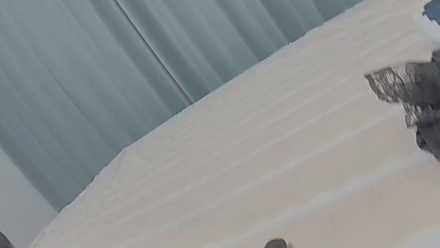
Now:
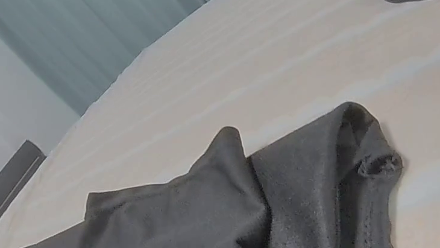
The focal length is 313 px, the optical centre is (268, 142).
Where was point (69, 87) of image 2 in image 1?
[45, 178]
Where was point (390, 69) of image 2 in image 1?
out of view
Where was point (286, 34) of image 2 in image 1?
[310, 207]
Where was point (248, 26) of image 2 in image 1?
[247, 166]
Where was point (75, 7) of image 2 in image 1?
[56, 97]
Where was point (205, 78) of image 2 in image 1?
[197, 246]
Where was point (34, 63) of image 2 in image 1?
[11, 149]
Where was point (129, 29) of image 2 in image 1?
[111, 125]
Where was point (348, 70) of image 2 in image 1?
out of view
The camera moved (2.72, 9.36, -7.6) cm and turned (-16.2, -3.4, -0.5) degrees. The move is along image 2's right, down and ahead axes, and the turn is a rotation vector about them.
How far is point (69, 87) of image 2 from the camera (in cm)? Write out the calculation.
Match in image 1: (45, 178)
Lens distortion: too large to triangulate
Depth ~ 218.7 cm
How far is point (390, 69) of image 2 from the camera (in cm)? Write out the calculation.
Match in image 1: out of view, so can't triangulate
Depth ~ 16.7 cm
